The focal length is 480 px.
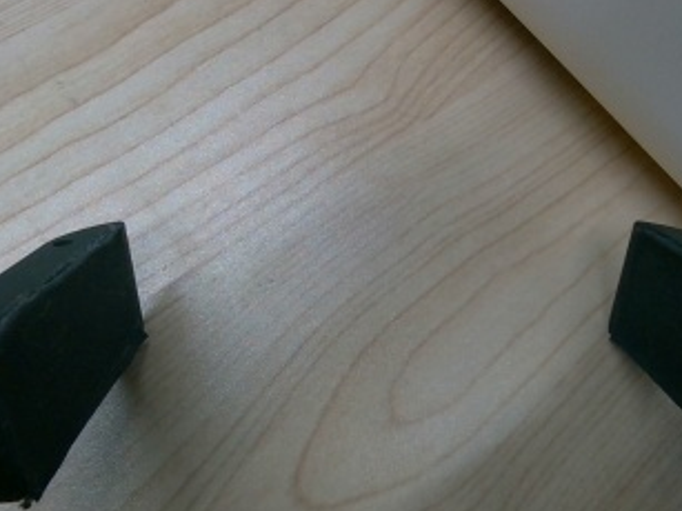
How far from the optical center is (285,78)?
121mm

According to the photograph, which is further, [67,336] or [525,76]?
[525,76]

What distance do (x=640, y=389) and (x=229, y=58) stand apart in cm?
12.0

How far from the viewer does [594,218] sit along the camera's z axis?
0.108 metres

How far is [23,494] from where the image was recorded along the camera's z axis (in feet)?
0.198

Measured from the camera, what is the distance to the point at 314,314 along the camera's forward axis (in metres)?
0.099

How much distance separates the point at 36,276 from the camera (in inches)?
2.61

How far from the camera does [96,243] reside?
75 mm

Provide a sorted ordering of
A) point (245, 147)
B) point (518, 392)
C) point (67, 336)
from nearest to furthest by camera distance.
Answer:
1. point (67, 336)
2. point (518, 392)
3. point (245, 147)

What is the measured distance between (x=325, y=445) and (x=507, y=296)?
0.048 m

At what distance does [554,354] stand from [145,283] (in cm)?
8.5

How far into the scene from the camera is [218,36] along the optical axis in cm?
12.6

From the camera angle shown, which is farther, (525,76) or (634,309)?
(525,76)

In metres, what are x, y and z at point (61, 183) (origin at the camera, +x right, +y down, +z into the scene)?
(-0.063, -0.016, 0.109)

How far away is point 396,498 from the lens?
0.085 meters

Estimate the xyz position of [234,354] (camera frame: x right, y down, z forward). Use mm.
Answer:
(-21, 20, 95)

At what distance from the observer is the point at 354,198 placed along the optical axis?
0.109 m

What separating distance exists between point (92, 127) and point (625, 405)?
0.131 metres

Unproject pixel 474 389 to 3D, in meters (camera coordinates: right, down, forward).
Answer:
(0.026, 0.026, 0.093)

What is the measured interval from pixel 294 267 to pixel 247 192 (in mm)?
21

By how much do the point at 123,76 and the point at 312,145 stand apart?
0.169 ft

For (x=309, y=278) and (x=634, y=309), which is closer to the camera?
(x=634, y=309)

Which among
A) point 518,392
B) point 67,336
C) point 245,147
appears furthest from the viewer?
point 245,147
